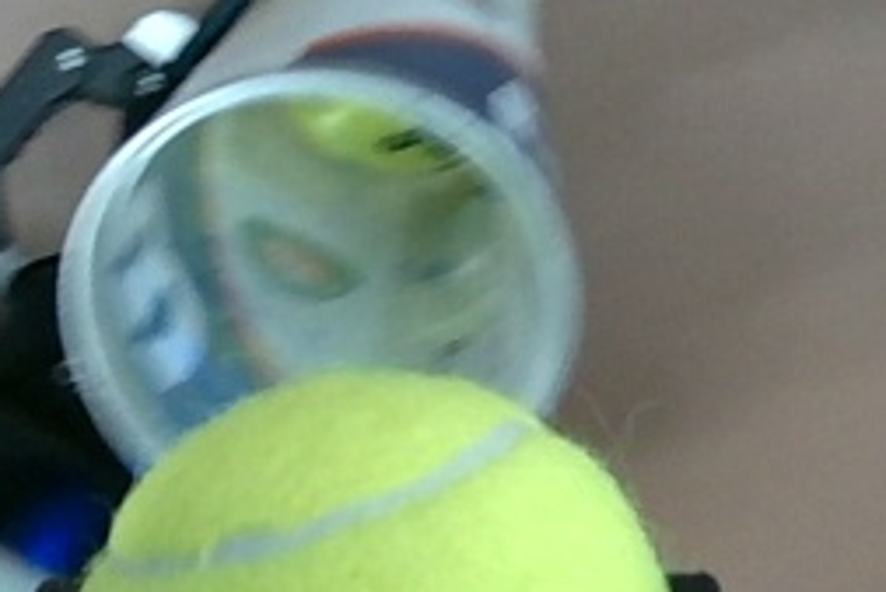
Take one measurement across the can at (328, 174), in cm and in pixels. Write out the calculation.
Real size ≈ 7.9 cm
Edges: (80, 208), (548, 144)
Apparent size = √((548 - 80)² + (208 - 144)²) = 472 px
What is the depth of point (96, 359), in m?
0.232
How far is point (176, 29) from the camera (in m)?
0.340
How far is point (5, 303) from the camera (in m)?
0.294
